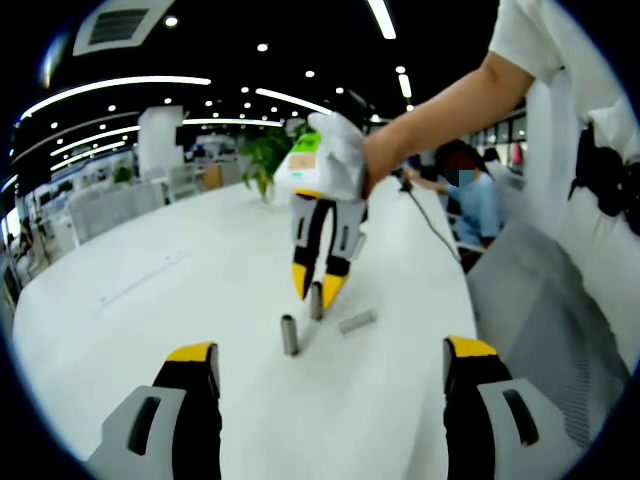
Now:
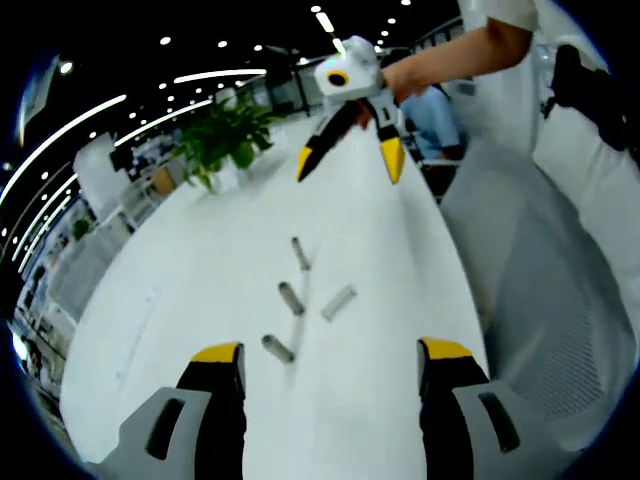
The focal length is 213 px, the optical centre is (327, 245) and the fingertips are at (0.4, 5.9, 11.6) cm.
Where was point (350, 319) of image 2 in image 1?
[365, 339]
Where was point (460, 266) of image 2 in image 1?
[471, 315]
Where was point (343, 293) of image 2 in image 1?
[363, 316]
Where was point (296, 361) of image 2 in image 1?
[301, 356]
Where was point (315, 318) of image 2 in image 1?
[331, 328]
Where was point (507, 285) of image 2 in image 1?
[516, 348]
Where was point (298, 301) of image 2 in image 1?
[321, 307]
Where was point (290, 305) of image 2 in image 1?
[312, 307]
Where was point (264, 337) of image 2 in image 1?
[284, 316]
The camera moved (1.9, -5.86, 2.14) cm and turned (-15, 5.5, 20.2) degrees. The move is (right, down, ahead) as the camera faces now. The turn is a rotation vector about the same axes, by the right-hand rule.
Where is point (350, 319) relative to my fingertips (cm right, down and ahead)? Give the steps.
In image 1: (365, 339)
Lens distortion: small
With the camera's turn undone = (365, 339) rotated by (15, -5.5, -20.2) degrees = (361, 265)
Parallax in y = 265 - 319 = -54 px
Pixels from centre = 265 - 245 = 20 px
Depth = (focal length * move down - pixels from centre * move ahead) / parallax = (213 * (-5.86) - 20 * 2.14) / (-54) = (-1248.18 - 42.8) / (-54) = -1290.98 / (-54) = 23.9 cm
Right of the camera: about 2.7 cm
Down from the camera: about 8.8 cm
Offset = (right, down, depth) - fingertips = (2.7, 8.8, 23.9) - (0.4, 5.9, 11.6) = (2.3, 2.9, 12.3) cm
Between the fingers? no
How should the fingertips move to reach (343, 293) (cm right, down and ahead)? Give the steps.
In image 1: (363, 316)
Lens distortion: small
With the camera's turn undone = (363, 316) rotated by (15, -5.5, -20.2) degrees = (353, 246)
Parallax in y = 246 - 293 = -47 px
Pixels from centre = 246 - 245 = 1 px
Depth = (focal length * move down - pixels from centre * move ahead) / parallax = (213 * (-5.86) - 1 * 2.14) / (-47) = (-1248.18 - 2.14) / (-47) = -1250.32 / (-47) = 26.6 cm
Right of the camera = (x - centre x) * depth / focal length = (343 - 327) * 26.6 / 213 = 2.0 cm
Down from the camera = (y - centre y) * depth / focal length = (293 - 245) * 26.6 / 213 = 6.0 cm
Offset = (right, down, depth) - fingertips = (2.0, 6.0, 26.6) - (0.4, 5.9, 11.6) = (1.6, 0.1, 15.0) cm
Between the fingers? no
